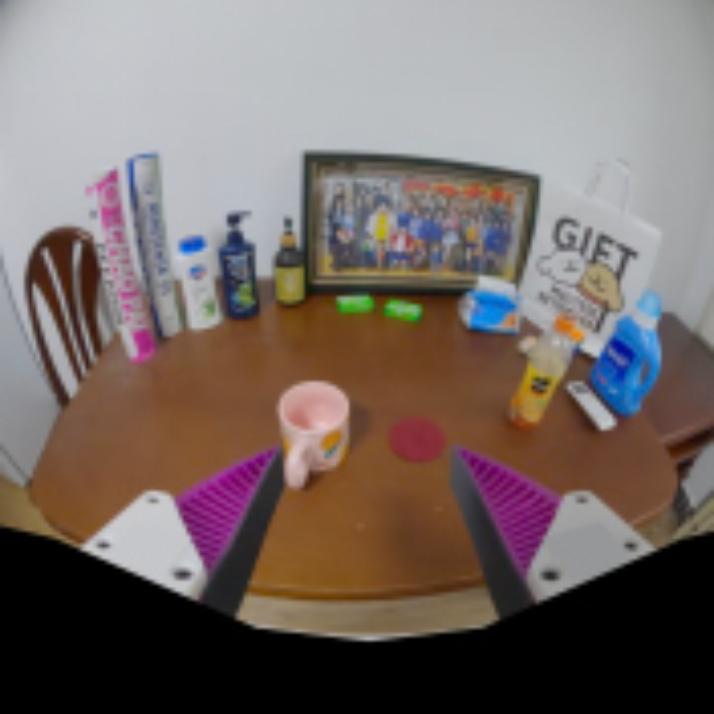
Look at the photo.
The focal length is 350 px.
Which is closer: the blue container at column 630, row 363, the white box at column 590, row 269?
That's the blue container.
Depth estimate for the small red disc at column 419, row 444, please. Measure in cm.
Approximately 54.1 cm.
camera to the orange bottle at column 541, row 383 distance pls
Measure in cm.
Roughly 50.2 cm from the viewpoint.
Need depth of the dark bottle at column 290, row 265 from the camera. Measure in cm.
Its depth is about 78.0 cm.
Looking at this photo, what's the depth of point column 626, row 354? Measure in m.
Point column 626, row 354 sits about 0.552 m away.
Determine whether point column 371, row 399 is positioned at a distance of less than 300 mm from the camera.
no
